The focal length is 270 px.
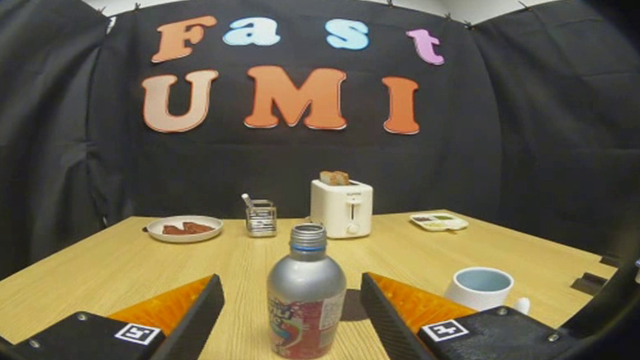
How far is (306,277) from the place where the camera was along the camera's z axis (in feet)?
0.606

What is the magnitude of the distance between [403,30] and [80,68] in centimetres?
121.4

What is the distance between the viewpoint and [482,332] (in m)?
0.065

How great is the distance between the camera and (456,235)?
63.9 cm

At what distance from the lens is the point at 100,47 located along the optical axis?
2.183 feet

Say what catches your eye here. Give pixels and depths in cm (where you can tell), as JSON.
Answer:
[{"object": "white toaster", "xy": [341, 206], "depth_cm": 63.0}, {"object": "small wire holder", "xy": [261, 217]}, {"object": "small tray", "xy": [439, 221], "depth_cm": 75.3}, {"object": "bottle", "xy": [306, 305], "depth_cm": 18.2}, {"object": "white cup", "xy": [481, 287]}]

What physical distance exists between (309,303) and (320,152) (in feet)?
2.317

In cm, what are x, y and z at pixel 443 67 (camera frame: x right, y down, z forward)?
(49.4, -49.2, 88.5)

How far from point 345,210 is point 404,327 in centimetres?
54.8

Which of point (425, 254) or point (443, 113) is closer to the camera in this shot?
point (425, 254)

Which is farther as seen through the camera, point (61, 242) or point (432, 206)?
point (432, 206)

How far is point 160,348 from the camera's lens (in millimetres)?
61

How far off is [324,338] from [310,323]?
35 mm

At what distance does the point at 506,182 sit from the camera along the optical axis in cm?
88.9

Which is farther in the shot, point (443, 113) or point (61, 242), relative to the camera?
point (443, 113)

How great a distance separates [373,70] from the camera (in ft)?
2.795

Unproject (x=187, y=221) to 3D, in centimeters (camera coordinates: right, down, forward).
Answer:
(-39.2, 14.4, 73.3)

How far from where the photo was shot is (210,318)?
11.0 cm
